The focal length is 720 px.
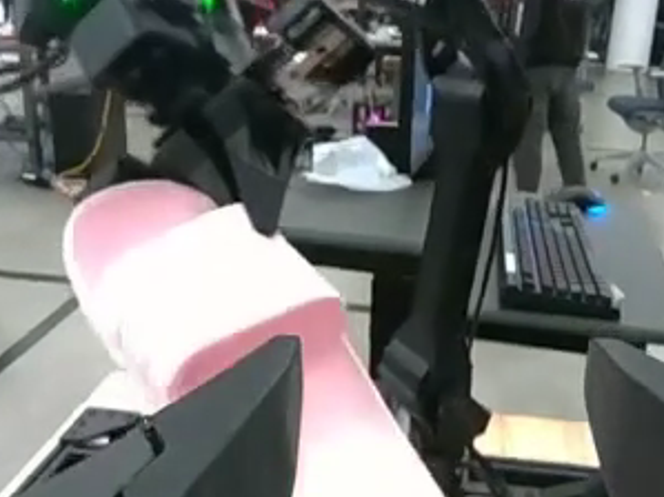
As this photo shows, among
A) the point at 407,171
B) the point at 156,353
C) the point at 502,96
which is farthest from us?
the point at 407,171

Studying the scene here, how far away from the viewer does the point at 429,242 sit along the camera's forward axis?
0.619m

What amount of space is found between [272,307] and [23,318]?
2.764m

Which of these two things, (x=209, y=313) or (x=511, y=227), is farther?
(x=511, y=227)

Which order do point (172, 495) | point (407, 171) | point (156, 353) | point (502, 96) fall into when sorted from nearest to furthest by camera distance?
point (172, 495)
point (156, 353)
point (502, 96)
point (407, 171)

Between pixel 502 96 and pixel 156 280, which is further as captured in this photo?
pixel 502 96

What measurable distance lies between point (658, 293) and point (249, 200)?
838 mm

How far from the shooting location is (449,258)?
601 mm

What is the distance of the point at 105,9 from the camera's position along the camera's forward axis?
14.16 inches

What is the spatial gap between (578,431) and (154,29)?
0.628 metres

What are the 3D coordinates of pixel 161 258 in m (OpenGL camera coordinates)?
(-0.077, -0.004, -0.334)

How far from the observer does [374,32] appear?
42.3 cm

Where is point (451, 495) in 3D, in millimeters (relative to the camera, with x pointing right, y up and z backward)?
(111, -228, -657)

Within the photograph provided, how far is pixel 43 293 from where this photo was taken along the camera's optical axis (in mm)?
2999

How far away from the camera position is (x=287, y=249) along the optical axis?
1.121 feet

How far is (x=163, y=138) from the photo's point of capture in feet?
1.303

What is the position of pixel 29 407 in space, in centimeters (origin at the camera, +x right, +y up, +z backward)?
(-92.6, -48.8, -227.8)

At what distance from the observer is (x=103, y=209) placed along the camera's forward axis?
1.183ft

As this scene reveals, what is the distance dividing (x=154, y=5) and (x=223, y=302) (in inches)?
6.03

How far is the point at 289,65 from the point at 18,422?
6.998ft

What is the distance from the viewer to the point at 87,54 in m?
0.365

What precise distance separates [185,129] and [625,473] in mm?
324

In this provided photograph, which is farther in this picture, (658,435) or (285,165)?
(285,165)
